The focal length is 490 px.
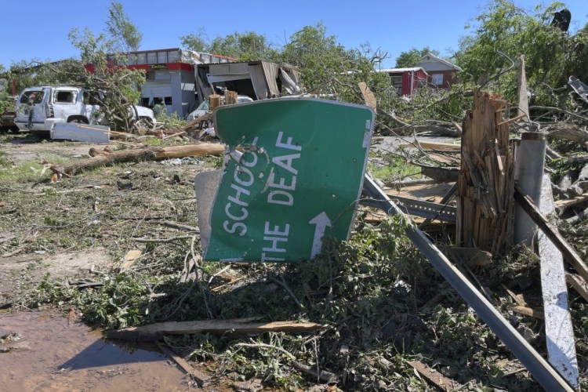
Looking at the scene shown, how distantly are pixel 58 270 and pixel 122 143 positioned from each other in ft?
33.6

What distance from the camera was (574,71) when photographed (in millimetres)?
11211

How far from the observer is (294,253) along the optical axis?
4.07m

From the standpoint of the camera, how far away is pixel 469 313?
3283 millimetres

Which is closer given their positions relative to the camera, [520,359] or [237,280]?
[520,359]

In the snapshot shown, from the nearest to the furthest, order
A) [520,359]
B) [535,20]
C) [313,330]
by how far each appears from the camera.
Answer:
1. [520,359]
2. [313,330]
3. [535,20]

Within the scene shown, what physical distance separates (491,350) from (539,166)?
4.79 feet

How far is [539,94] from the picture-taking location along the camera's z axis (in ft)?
28.2

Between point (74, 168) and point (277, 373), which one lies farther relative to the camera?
point (74, 168)

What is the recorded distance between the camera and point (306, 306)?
3666 millimetres

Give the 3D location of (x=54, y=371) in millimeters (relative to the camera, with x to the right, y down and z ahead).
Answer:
(-1602, 1172, 3254)

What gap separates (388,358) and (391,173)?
16.3 ft

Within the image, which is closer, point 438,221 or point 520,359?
point 520,359

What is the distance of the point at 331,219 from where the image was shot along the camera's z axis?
4.05m

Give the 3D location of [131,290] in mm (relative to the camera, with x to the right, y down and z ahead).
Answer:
(-1359, 789, 4062)

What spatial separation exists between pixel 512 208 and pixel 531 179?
0.87 feet

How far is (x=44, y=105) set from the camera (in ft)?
54.9

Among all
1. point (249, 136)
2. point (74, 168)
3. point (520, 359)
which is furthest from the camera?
point (74, 168)

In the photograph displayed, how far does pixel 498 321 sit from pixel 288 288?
5.28 feet

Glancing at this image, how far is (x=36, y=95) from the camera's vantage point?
17047 millimetres

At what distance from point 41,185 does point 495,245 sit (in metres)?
8.58

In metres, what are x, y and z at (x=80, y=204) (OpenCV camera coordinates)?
(-3.38, 0.13, 7.70)

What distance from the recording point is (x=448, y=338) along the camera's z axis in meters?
3.14
